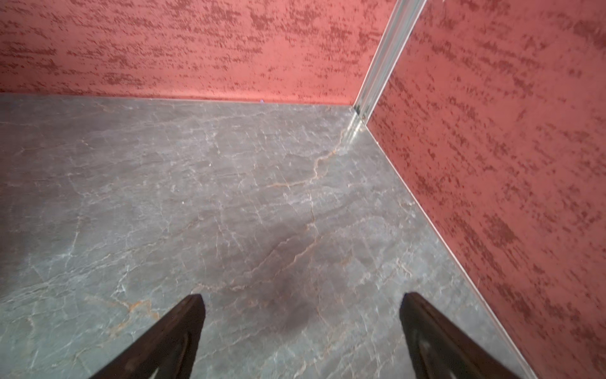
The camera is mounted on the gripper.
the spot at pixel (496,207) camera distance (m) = 0.287
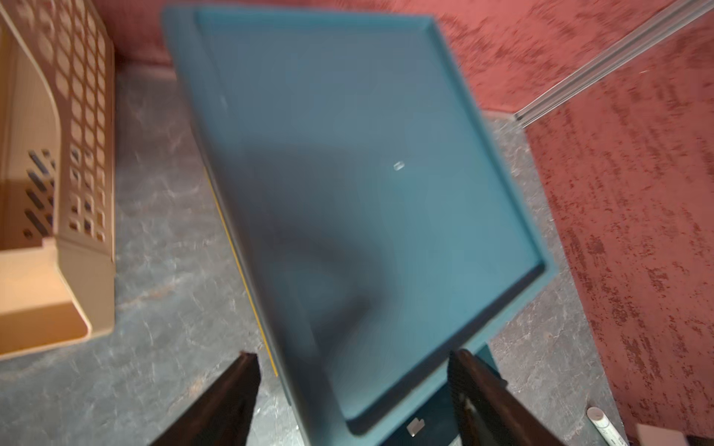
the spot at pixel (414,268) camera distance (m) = 0.134
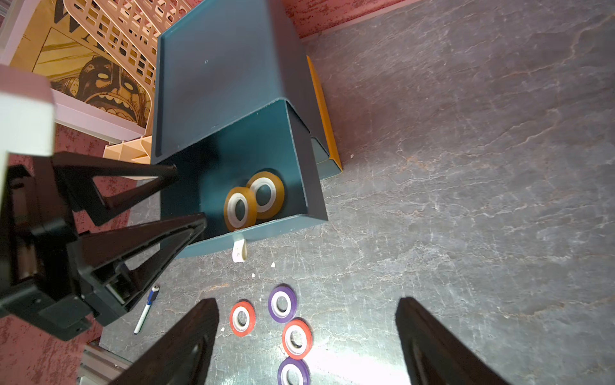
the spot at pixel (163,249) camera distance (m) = 0.173
